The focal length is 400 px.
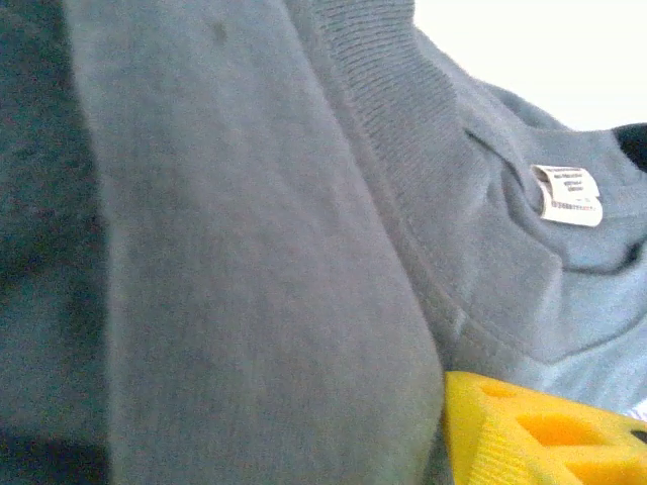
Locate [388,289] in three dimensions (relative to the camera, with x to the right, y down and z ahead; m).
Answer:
(0.015, 0.010, 0.086)

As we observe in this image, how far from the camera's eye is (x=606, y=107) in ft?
0.842

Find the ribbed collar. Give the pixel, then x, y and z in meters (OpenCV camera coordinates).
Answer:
(404, 131), at (0.022, -0.028, 0.100)

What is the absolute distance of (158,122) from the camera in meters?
0.063

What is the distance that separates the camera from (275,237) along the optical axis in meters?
0.072

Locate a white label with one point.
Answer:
(566,194)

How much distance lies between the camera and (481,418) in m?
0.072

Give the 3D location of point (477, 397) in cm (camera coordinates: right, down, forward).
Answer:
(3.1, 3.0, 7.6)

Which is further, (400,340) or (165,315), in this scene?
(400,340)

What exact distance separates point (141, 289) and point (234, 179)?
24 mm

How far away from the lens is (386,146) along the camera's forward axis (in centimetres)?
9.7

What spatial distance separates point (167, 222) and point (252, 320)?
2.1cm

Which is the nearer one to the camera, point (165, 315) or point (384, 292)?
point (165, 315)

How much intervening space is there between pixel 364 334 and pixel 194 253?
0.037 metres

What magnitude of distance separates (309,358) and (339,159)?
4.1cm

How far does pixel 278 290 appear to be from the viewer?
0.071 meters

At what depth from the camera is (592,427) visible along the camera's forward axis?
6.5cm

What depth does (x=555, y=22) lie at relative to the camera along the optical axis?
18.8 cm
